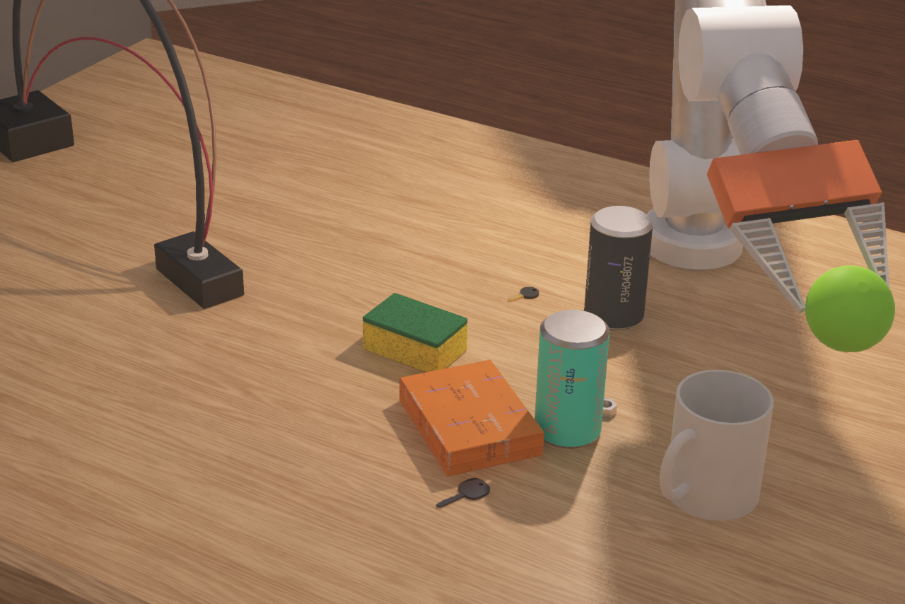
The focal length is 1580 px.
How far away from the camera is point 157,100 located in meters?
2.21

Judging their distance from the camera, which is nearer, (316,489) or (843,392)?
(316,489)

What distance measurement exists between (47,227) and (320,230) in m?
0.33

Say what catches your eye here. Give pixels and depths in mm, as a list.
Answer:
- mug [715,451]: 1404 mm
- can [618,266]: 1671 mm

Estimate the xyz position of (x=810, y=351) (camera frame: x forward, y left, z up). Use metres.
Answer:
(1.689, -0.383, -0.053)

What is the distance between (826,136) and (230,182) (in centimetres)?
195.9

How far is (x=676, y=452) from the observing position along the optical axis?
1.39m

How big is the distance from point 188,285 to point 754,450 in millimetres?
671

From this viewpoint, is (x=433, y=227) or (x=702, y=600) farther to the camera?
(x=433, y=227)

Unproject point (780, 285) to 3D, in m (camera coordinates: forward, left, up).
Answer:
(1.392, -0.289, 0.015)

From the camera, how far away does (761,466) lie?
143.6 cm

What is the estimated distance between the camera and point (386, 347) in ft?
5.42

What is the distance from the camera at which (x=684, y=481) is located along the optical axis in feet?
4.72

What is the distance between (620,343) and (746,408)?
9.94 inches

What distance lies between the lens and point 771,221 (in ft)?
4.70

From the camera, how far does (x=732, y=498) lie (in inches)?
56.32

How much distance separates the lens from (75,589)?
1145 mm
